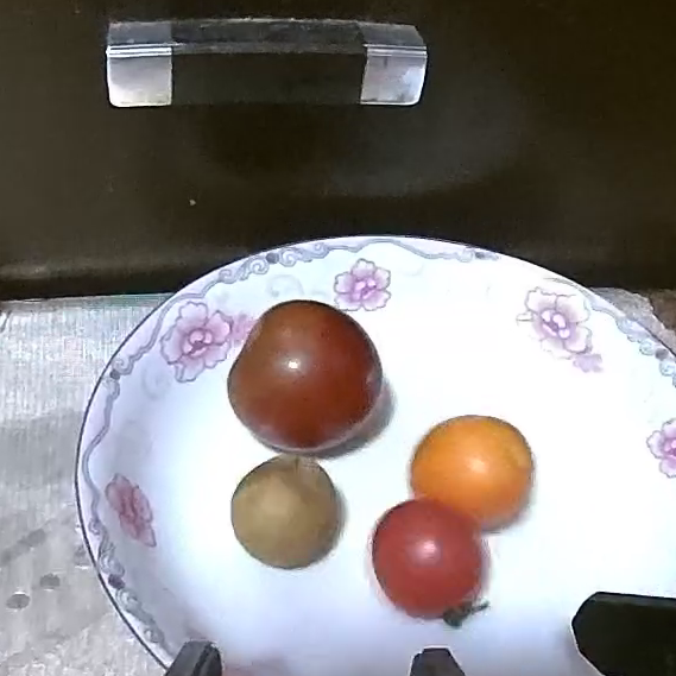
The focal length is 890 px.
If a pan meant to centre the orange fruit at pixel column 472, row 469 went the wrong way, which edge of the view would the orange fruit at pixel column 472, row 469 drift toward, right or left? right
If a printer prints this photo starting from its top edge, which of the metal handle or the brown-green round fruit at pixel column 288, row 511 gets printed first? the metal handle
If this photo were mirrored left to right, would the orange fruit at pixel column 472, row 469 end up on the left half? yes
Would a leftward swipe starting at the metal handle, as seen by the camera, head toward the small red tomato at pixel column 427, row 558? no
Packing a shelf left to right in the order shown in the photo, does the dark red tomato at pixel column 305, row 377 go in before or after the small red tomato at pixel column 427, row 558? before
